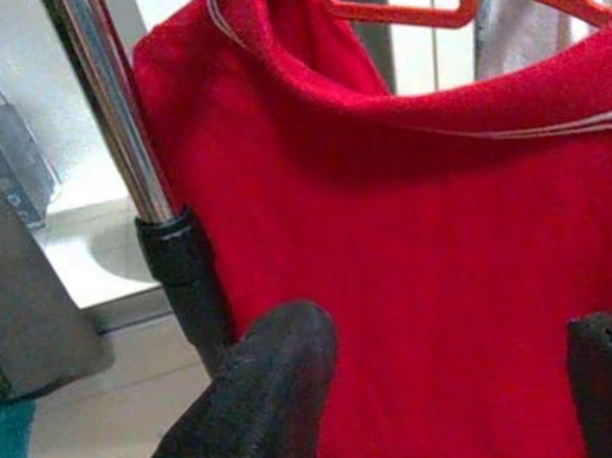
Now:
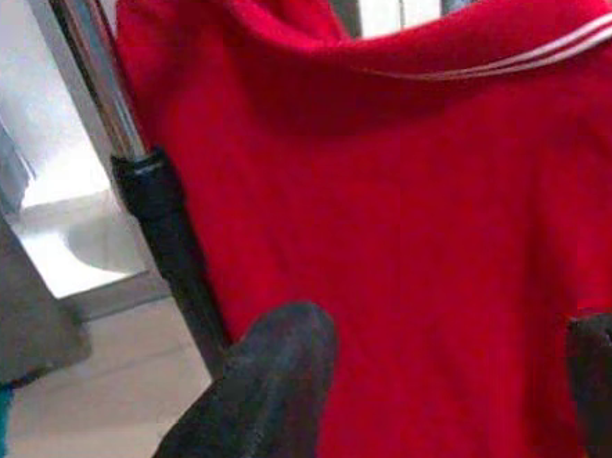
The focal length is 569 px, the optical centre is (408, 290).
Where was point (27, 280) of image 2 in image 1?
[50, 291]
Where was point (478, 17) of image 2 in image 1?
moved
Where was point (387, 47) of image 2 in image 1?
moved
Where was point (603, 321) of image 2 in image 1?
on the gripper
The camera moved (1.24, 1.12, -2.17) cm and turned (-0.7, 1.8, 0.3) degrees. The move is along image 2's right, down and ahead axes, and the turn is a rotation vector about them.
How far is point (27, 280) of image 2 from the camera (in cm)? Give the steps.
In image 1: (50, 291)
Lens distortion: small
With the camera's turn undone = (50, 291) rotated by (0.7, -1.8, -0.3) degrees = (25, 286)
Disparity in y = 286 - 280 = 6 px, too small to triangulate
Estimated depth ≈ 95.7 cm
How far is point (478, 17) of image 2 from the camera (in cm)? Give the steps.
In image 1: it moved, so can't triangulate
Estimated depth ≈ 21.8 cm
